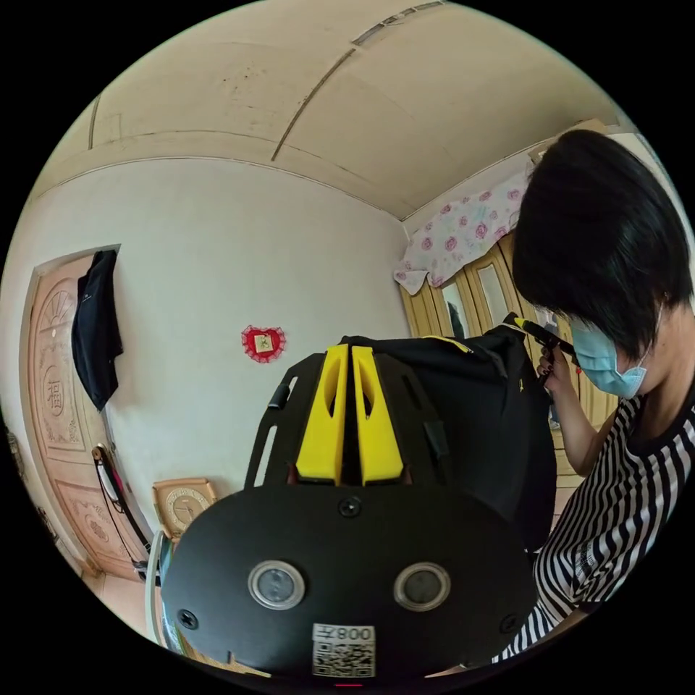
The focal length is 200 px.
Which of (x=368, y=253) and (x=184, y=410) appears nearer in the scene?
(x=184, y=410)

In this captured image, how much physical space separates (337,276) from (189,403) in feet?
4.598

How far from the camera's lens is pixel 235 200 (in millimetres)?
1115

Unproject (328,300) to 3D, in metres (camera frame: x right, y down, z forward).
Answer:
(-0.184, -0.408, 1.530)

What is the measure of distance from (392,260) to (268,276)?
1514mm

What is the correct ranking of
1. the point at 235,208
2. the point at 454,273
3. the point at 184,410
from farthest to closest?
1. the point at 454,273
2. the point at 235,208
3. the point at 184,410

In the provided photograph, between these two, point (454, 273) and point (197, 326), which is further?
point (454, 273)

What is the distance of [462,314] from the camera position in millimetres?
1624

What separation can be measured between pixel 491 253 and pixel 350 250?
1.269 m

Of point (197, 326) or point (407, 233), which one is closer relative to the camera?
point (197, 326)

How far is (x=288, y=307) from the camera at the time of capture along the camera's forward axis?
1.311 meters

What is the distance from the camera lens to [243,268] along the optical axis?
1.135 meters

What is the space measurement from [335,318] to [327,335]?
0.165m

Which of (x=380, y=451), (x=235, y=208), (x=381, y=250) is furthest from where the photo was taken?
(x=381, y=250)

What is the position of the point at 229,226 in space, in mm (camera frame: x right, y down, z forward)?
(-842, -876, 1087)

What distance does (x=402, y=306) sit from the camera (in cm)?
215.9

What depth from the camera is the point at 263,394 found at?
1.115 metres

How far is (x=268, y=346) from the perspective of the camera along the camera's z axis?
3.887 feet

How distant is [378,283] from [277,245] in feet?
3.407

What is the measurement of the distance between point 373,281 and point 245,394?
1.511m

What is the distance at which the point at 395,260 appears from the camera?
2237 millimetres

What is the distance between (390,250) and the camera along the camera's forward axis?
2.217 meters

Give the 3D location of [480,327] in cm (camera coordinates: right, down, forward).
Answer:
(106.7, -21.9, 149.6)
